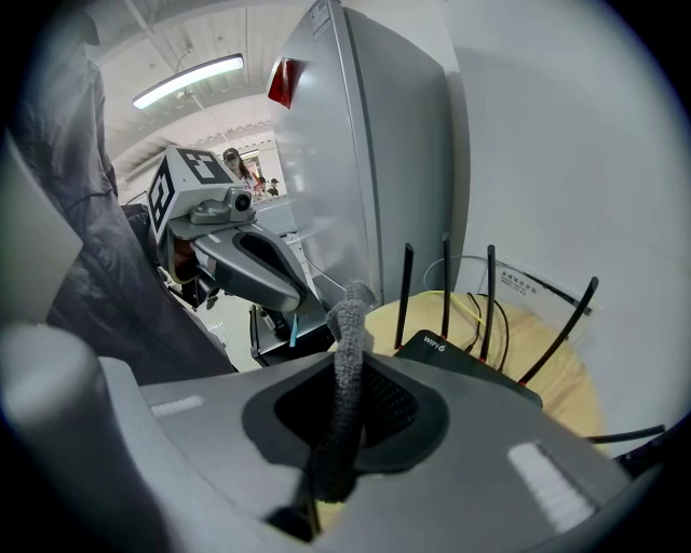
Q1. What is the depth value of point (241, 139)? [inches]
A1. Estimated at 104.6 inches.

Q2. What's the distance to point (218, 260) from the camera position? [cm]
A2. Roughly 11.4 centimetres from the viewpoint.

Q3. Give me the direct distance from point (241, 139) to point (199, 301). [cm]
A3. Best guess: 448.2 centimetres.

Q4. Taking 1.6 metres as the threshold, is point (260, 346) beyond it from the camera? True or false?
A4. False.

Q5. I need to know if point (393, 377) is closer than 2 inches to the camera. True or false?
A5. False.

